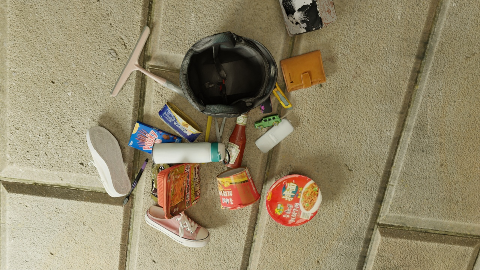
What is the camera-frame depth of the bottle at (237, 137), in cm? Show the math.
Edge pixels: (242, 114), (232, 168)
Physical size across the line of sight ≈ 18.2 cm
Size in the image = √((242 − 232)² + (168 − 114)²) = 55 px
Focal length ≈ 340 px
Depth = focal length × physical size ÷ size in the image = 340 × 18.2 ÷ 55 = 112.5 cm
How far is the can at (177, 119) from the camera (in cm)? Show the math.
Edge pixels: (163, 106), (197, 137)
Physical size across the line of sight ≈ 14.7 cm
Size in the image = √((197 − 163)² + (137 − 106)²) = 46 px
Depth = focal length × physical size ÷ size in the image = 340 × 14.7 ÷ 46 = 108.7 cm
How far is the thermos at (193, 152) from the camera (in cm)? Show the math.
Edge pixels: (151, 153), (225, 151)
Physical size across the line of sight ≈ 23.5 cm
Size in the image = √((225 − 151)² + (153 − 151)²) = 74 px
Depth = focal length × physical size ÷ size in the image = 340 × 23.5 ÷ 74 = 108.0 cm
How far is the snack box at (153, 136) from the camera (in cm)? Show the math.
Edge pixels: (135, 124), (181, 142)
Physical size across the line of sight ≈ 16.2 cm
Size in the image = √((181 − 135)² + (142 − 124)²) = 49 px
Depth = focal length × physical size ÷ size in the image = 340 × 16.2 ÷ 49 = 112.4 cm
